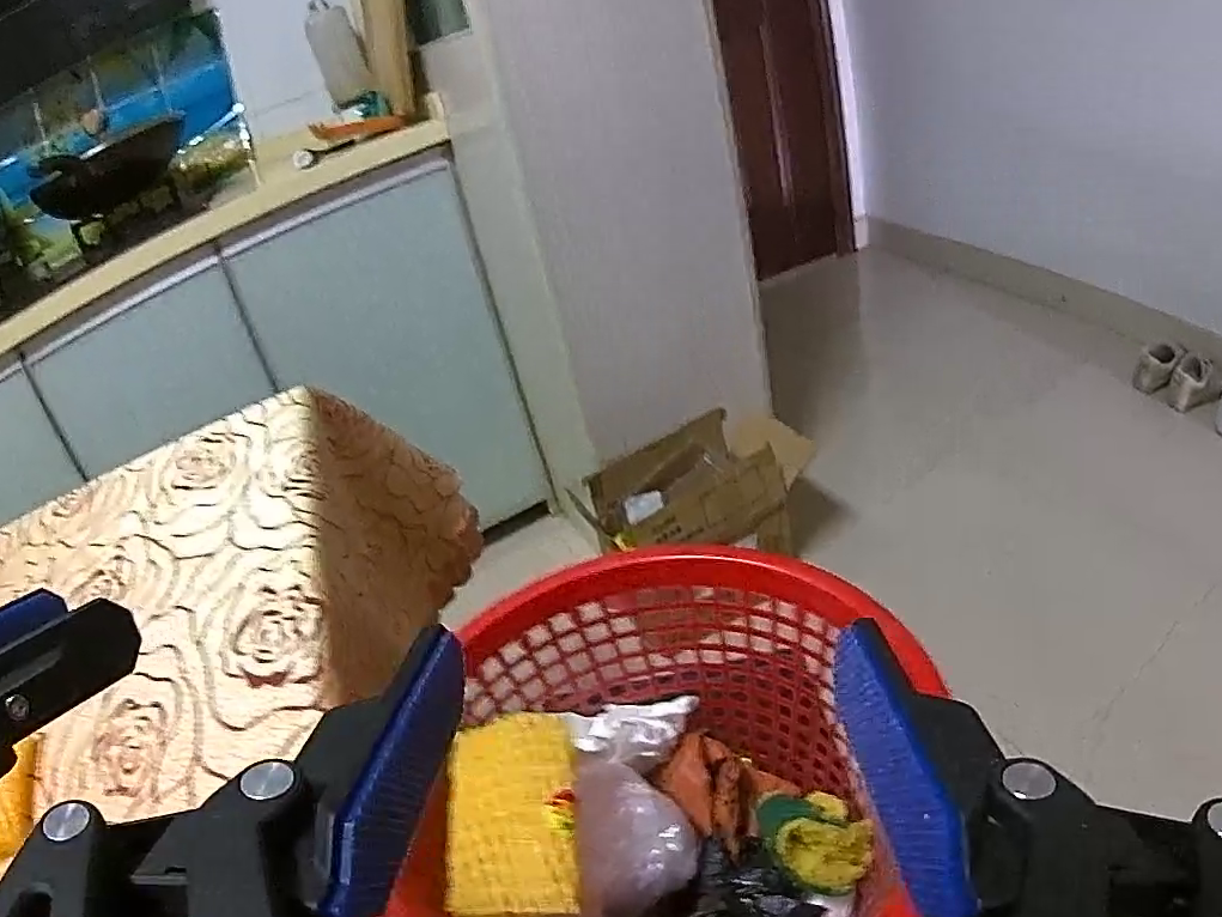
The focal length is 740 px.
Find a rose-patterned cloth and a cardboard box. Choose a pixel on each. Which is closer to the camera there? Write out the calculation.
Rose-patterned cloth: at (280, 547), depth ≈ 35.5 cm
Cardboard box: at (718, 477), depth ≈ 106.4 cm
Depths: 35.5 < 106.4
Closer to the camera: rose-patterned cloth
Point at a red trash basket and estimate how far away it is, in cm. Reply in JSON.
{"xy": [731, 629], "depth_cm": 31.5}
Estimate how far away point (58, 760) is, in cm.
24.6
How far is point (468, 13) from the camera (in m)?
0.74
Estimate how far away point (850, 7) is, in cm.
187.0
